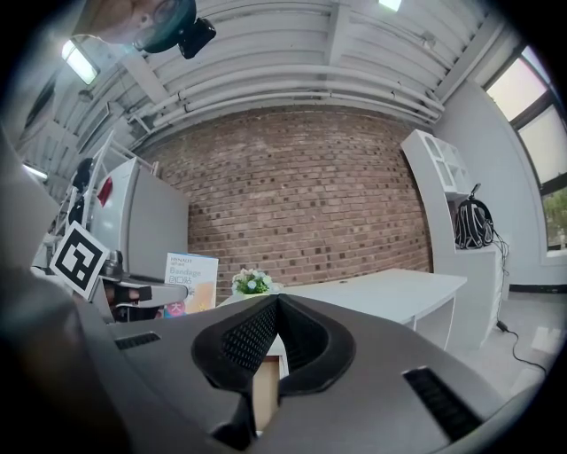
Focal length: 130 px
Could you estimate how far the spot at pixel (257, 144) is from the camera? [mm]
1066 mm

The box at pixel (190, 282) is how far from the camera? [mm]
183 mm

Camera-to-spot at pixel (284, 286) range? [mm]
888 mm

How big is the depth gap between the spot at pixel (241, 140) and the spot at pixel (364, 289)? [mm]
463 mm

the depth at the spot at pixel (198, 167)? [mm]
1047 mm

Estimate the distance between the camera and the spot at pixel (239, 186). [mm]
1006 mm

